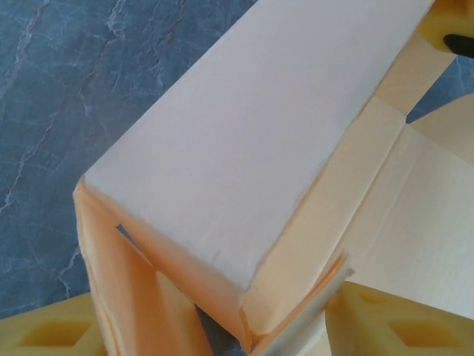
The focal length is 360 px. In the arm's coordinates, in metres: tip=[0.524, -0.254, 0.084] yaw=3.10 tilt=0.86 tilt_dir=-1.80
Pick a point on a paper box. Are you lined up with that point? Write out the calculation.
Paper box: at (264, 146)
Spot straight below the gripper: (209, 301)
Error right in the picture ≈ -0.002 m
Error up in the picture ≈ 0.024 m
Picture right, in the arm's axes = (cos(yaw), sin(yaw)) = (cos(3.10), sin(3.10)) = (-0.999, 0.042)
Picture up, in the arm's axes = (-sin(yaw), cos(yaw)) = (-0.042, -0.999)
Move = error right × picture right + error up × picture up = -0.002 × (-0.999, 0.042) + 0.024 × (-0.042, -0.999) = (0.001, -0.024) m
Goal = tip + move = (0.524, -0.254) + (0.001, -0.024) = (0.525, -0.278) m
Distance to move = √(0.001² + (-0.024)²) = 0.024 m
Lined up (within 0.02 m)? 0.024 ≥ 0.02, so no
